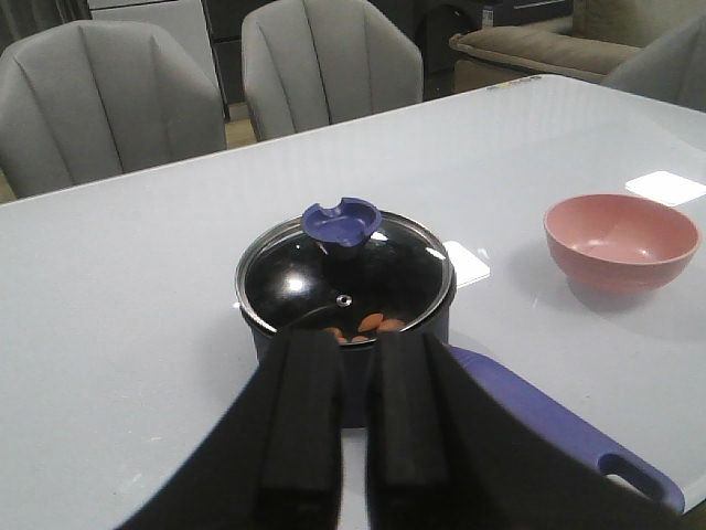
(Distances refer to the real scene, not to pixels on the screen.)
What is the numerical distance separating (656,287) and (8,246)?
0.733 metres

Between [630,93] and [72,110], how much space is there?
1.132 meters

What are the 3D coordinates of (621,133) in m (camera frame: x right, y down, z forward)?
(0.418, -0.168, 0.851)

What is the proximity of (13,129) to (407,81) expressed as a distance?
87.9cm

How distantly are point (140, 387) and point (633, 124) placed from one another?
2.683ft

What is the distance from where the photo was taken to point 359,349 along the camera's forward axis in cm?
36.0

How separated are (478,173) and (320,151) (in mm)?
261

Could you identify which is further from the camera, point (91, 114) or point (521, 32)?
point (521, 32)

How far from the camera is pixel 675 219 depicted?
0.521 m

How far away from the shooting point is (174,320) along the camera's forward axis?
1.751 feet

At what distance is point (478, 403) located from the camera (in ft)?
0.289

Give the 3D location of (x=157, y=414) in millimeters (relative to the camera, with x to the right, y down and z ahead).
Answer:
(-157, 139, 436)

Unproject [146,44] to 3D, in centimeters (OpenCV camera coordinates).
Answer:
(-46.3, -43.6, 121.4)

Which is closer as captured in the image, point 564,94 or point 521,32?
point 564,94

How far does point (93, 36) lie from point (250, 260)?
39.83 inches

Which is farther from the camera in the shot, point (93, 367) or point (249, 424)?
point (93, 367)

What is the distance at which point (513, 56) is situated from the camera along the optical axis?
5.431 feet

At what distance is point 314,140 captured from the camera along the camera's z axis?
92.5 centimetres

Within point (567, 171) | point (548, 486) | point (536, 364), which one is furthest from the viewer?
point (567, 171)

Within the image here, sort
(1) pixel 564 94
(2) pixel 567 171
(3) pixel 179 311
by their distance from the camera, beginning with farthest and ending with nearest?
(1) pixel 564 94 > (2) pixel 567 171 > (3) pixel 179 311

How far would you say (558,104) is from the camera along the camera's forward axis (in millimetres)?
987

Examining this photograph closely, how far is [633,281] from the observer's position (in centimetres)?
48.0

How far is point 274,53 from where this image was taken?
4.279 feet
